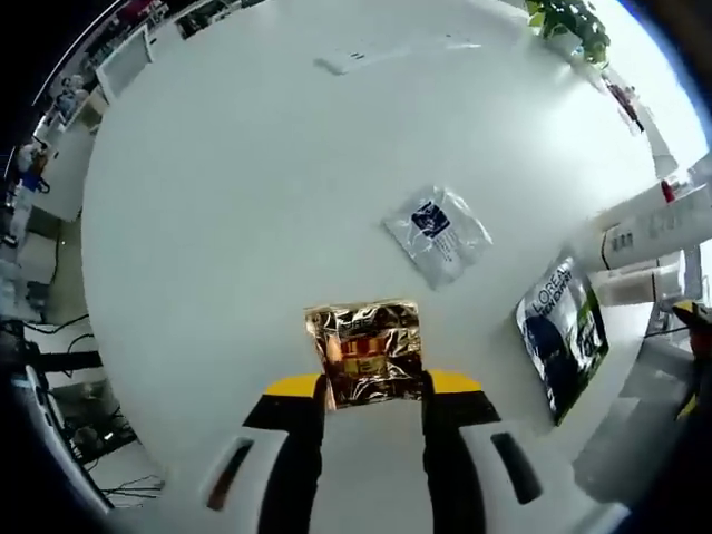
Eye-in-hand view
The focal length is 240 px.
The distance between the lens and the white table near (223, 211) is 168 millimeters.
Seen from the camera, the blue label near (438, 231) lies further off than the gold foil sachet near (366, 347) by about 48 millimeters.
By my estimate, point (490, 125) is 181 millimeters from the camera.
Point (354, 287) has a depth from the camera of 157 millimeters.
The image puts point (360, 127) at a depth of 178 millimeters.
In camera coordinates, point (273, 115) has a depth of 184 millimeters.
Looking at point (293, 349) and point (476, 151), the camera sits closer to point (293, 349).
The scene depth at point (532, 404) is 137 millimeters.
